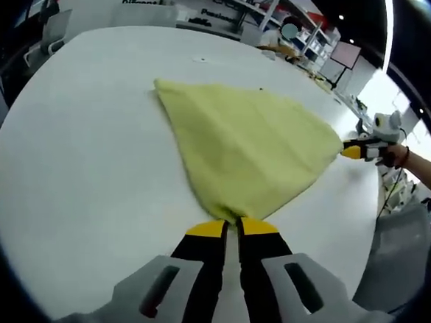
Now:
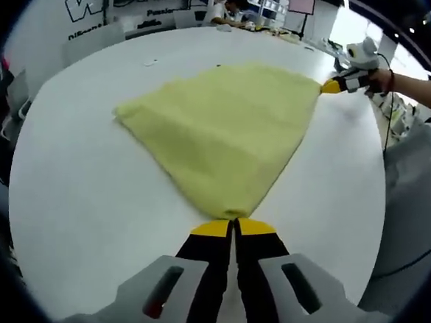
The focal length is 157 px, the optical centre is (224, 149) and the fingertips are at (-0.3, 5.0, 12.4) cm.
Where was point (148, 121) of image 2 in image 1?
[185, 107]
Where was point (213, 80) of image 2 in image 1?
[253, 100]
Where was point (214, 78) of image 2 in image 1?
[254, 98]
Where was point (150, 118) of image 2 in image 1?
[188, 106]
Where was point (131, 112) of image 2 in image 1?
[171, 91]
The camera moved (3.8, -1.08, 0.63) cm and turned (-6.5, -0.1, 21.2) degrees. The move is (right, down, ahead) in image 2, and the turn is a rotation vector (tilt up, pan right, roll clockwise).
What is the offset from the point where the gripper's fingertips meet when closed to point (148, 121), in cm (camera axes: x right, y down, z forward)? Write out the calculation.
Same point in image 1: (185, 107)
Lens distortion: too large to triangulate
Depth by eye ≈ 17.7 cm
Right of the camera ≈ -9.5 cm
Down from the camera ≈ -3.6 cm
From the fingertips = (right, down, depth) - fingertips = (-9.5, -3.6, 17.7) - (-0.3, 5.0, 12.4) = (-9.2, -8.6, 5.3) cm
Between the fingers? no
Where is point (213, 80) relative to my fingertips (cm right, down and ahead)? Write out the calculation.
Same point in image 1: (253, 100)
Lens distortion: too large to triangulate
Depth by eye ≈ 26.6 cm
Right of the camera ≈ -2.1 cm
Down from the camera ≈ -12.6 cm
From the fingertips = (right, down, depth) - fingertips = (-2.1, -12.6, 26.6) - (-0.3, 5.0, 12.4) = (-1.8, -17.6, 14.2) cm
Between the fingers? no
